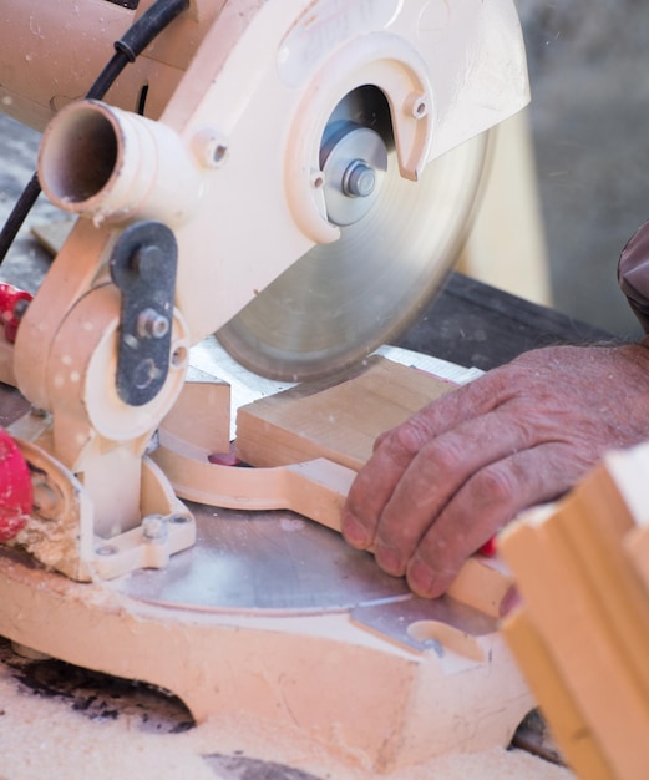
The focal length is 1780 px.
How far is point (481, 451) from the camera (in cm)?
87.4
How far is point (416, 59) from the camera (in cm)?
94.1
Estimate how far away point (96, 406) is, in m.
0.825
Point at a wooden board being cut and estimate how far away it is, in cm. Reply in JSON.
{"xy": [334, 416], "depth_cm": 101.4}
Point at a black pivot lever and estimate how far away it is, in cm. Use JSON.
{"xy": [145, 308], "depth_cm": 82.3}
